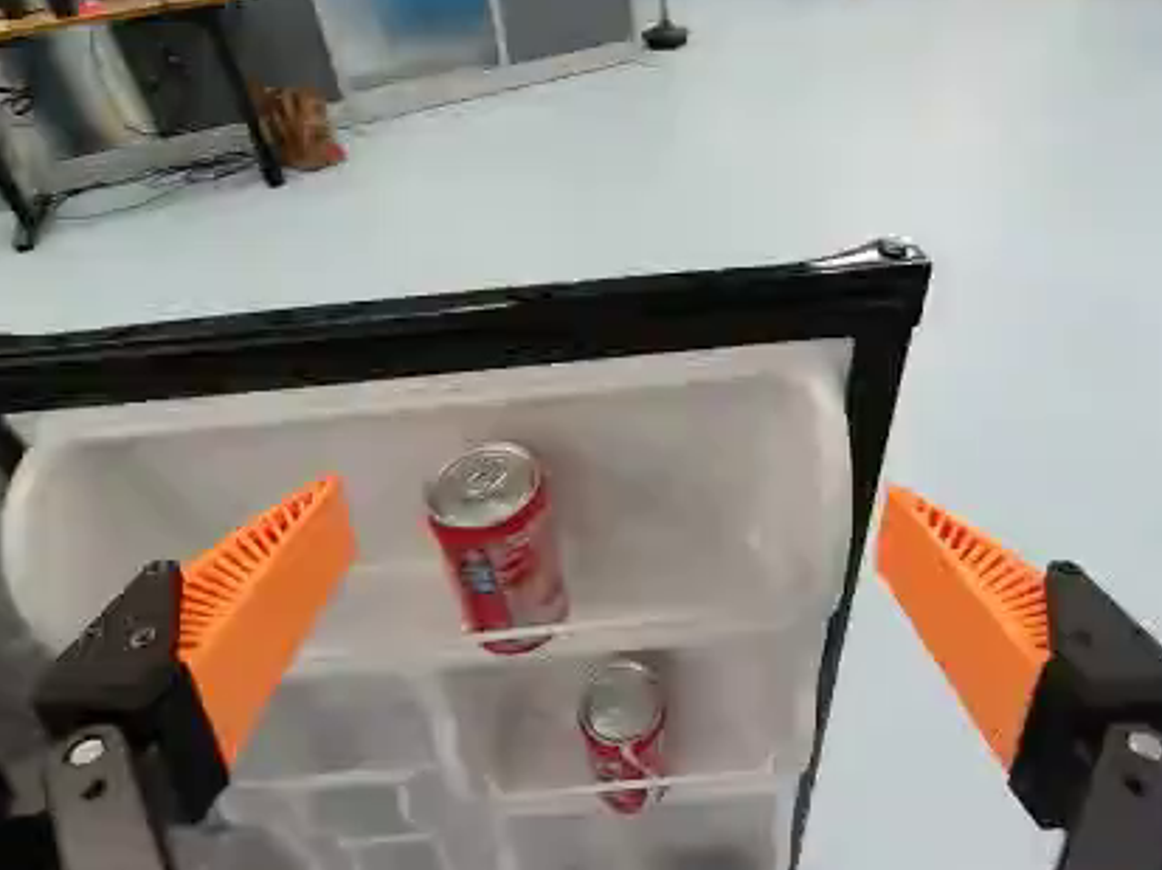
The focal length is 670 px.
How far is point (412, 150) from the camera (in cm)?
302.7
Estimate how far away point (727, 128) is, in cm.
294.3
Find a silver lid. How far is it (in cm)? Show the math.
Position in the image: (488, 485)
Opposite edges: (431, 513), (535, 462)
Apparent size = sqrt((535 - 431)**2 + (513 - 462)**2) = 116 px
Actual size ~ 5.2 cm
Distance from the camera = focal length * actual size / apparent size = 670 * 5.2 / 116 = 30.0 cm
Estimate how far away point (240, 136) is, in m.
3.023
